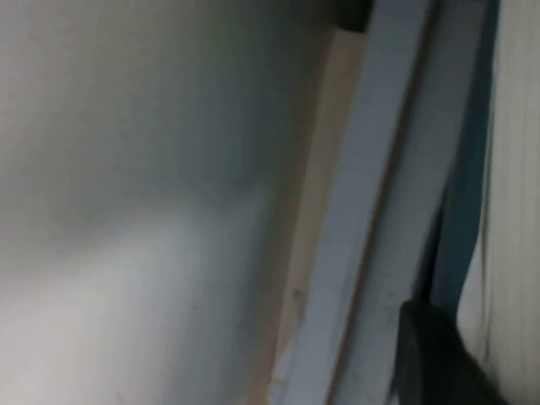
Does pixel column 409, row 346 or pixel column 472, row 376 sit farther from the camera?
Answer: pixel column 409, row 346
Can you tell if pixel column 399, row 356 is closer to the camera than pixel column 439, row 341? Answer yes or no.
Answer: no
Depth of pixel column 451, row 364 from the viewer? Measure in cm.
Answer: 8.4
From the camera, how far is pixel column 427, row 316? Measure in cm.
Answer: 10.2
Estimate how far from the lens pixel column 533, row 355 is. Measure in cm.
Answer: 9.8
